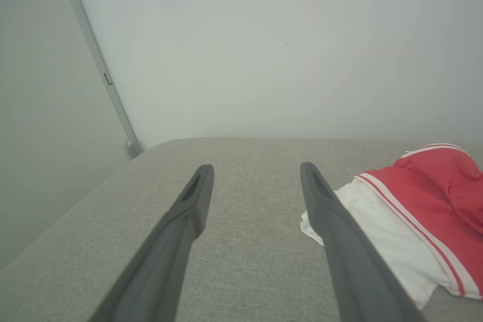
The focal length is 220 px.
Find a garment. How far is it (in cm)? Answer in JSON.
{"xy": [410, 260], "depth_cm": 19.4}
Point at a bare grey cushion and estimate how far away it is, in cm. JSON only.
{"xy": [257, 276], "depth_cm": 19.5}
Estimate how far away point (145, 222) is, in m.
0.267
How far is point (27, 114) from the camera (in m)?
0.458
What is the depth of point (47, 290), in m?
0.205
